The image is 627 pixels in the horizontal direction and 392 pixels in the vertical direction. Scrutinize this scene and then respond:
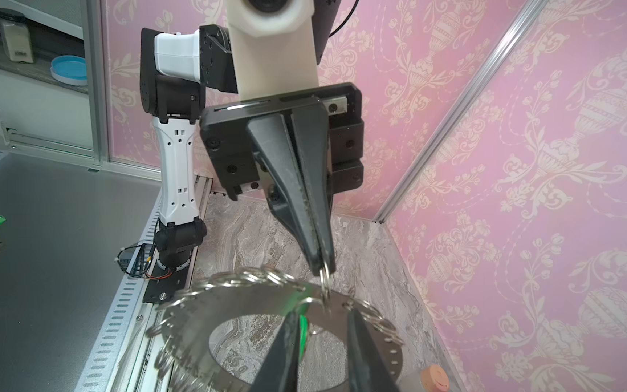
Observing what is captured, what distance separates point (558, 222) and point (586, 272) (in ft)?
0.348

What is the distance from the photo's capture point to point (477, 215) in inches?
28.95

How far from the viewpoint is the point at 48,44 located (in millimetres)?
661

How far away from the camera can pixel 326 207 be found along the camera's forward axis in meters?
0.111

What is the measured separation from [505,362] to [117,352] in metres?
0.852

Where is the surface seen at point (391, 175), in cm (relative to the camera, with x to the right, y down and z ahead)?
(32.5, -8.0, 99.4)

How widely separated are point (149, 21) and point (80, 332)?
61.3cm

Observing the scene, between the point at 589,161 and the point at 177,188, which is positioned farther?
the point at 589,161

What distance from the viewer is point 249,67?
0.452 feet

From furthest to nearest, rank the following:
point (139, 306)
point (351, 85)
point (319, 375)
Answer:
point (319, 375) > point (139, 306) > point (351, 85)

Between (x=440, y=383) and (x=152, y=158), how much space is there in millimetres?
935

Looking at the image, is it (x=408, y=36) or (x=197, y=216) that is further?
(x=408, y=36)

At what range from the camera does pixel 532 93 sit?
2.114ft

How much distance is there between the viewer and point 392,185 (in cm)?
102.6

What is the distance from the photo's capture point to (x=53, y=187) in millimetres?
617

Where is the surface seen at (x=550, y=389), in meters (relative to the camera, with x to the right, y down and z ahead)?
(0.514, 0.392, 0.531)

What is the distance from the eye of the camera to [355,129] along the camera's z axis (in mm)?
162
